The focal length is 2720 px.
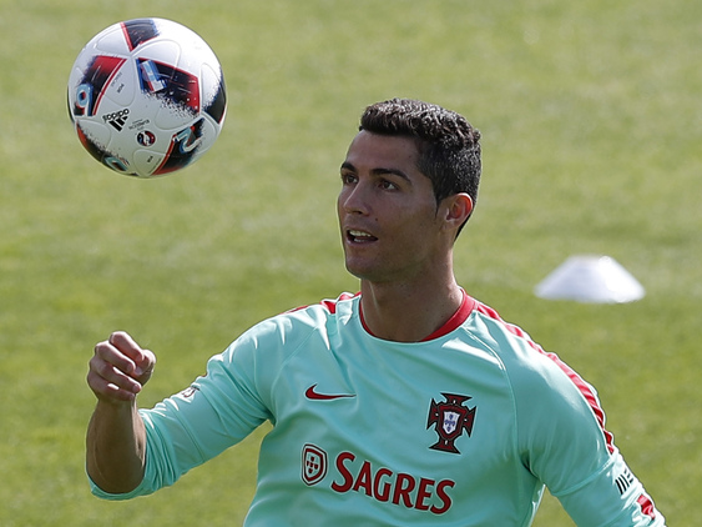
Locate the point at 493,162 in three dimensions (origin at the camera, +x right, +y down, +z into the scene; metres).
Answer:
(1.67, -1.18, 32.07)

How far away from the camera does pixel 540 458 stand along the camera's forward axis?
8253mm

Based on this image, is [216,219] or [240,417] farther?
[216,219]

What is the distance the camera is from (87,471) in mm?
8636

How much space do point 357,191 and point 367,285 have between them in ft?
1.53

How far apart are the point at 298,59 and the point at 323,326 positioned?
29603 mm

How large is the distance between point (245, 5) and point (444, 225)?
3349cm

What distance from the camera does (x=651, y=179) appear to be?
3127cm

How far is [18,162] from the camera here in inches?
1231

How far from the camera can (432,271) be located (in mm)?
8752

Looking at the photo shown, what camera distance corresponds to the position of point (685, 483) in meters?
18.0

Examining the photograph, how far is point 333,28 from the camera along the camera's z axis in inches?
1597

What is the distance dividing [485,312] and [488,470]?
0.80 meters

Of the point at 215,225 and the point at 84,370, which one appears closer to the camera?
the point at 84,370

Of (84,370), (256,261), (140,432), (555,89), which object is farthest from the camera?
(555,89)

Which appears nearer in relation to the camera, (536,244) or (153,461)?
(153,461)

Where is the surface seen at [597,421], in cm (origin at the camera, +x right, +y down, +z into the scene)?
(76, 48, 834)

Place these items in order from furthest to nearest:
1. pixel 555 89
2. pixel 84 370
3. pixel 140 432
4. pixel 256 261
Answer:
pixel 555 89
pixel 256 261
pixel 84 370
pixel 140 432

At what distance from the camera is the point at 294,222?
28.1m

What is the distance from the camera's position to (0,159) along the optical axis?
3154 cm

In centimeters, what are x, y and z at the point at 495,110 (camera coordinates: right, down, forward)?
(187, -198, 3526)

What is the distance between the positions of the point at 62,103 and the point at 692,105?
8.28 metres

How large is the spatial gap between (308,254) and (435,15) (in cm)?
1568
